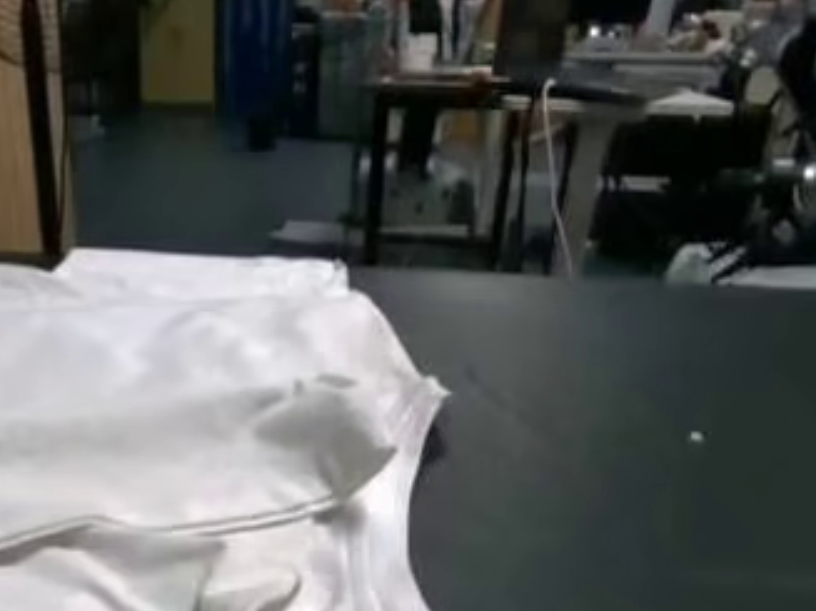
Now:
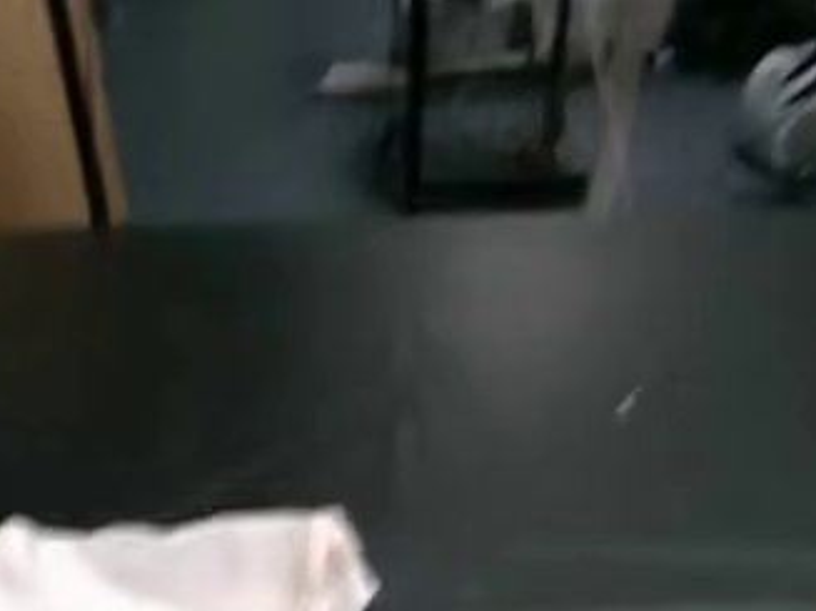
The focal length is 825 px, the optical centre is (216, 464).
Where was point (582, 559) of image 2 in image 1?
[690, 585]
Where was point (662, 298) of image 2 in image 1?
[704, 348]
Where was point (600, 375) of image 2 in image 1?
[656, 409]
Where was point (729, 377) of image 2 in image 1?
[802, 419]
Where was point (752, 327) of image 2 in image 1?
[810, 378]
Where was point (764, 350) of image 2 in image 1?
out of view
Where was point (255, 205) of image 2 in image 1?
hidden
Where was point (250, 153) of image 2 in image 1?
hidden
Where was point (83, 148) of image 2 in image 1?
[48, 243]
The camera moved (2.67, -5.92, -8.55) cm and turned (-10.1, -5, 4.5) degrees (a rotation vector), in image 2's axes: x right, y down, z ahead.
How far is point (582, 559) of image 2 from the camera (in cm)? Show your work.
In image 1: (690, 585)
Lens distortion: small
Corrected for the turn = (690, 585) rotated by (10.1, 5, -4.5) degrees = (790, 399)
Shift in x = 790 - 582 = 208 px
Pixels from centre = 790 - 216 = 574 px
Depth = (focal length * move right - pixels from centre * move ahead) / shift = (825 * 2.67 - 574 * (-8.55)) / 208 = (2202.75 - (-4907.7)) / 208 = 7110.45 / 208 = 34.2 cm
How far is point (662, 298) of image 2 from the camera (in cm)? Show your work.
In image 1: (704, 348)
Lens distortion: small
Corrected for the turn = (704, 348) rotated by (10.1, 5, -4.5) degrees = (816, 136)
Shift in y = 136 - 298 = -162 px
Pixels from centre = 136 - 464 = -328 px
Depth = (focal length * move down - pixels from centre * move ahead) / shift = (825 * (-5.92) - (-328) * (-8.55)) / (-162) = (-4884 - 2804.4) / (-162) = -7688.4 / (-162) = 47.5 cm
